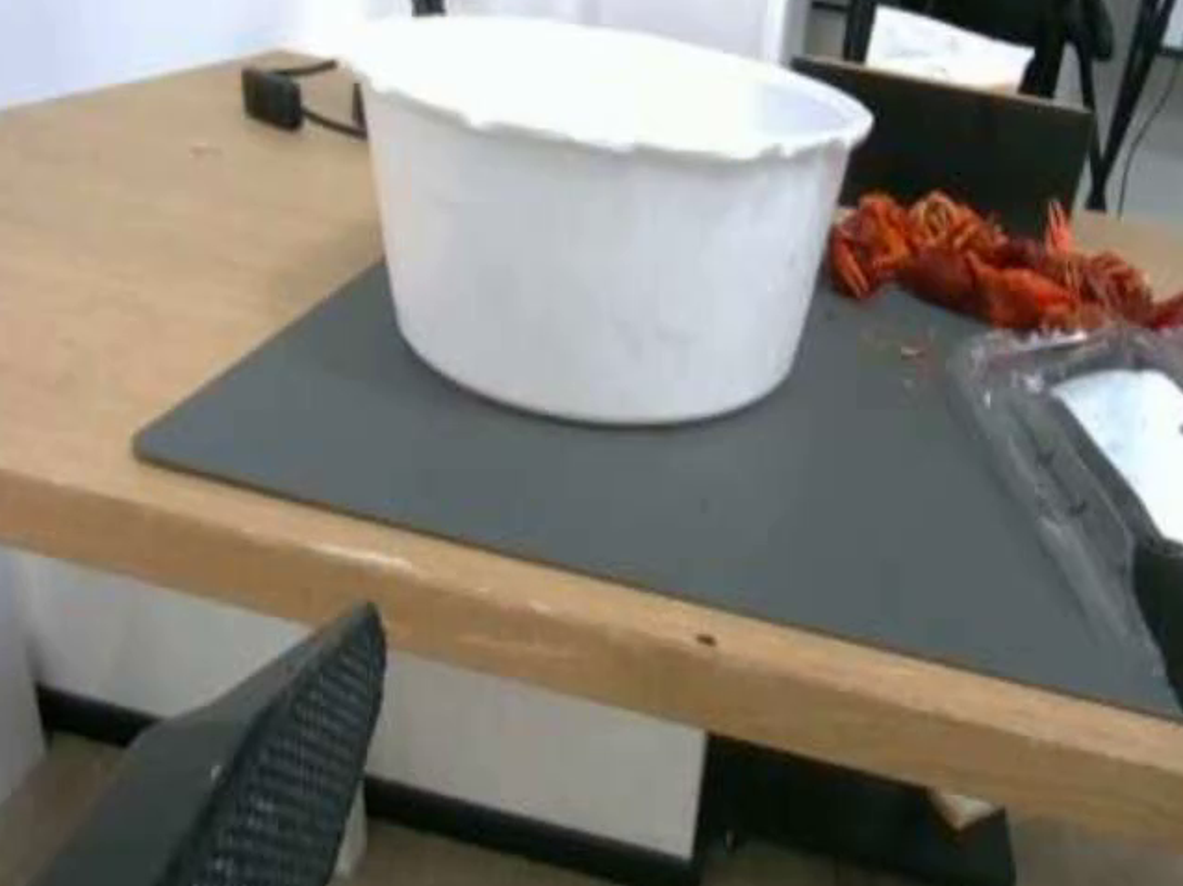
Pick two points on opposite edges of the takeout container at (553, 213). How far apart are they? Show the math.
True size: about 18.0 cm
Endpoints: (373, 171), (816, 275)
Apparent size = sqrt((816 - 373)^2 + (275 - 171)^2) = 455 px
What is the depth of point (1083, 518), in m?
0.331
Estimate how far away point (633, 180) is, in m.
0.306
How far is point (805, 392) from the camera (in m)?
0.409
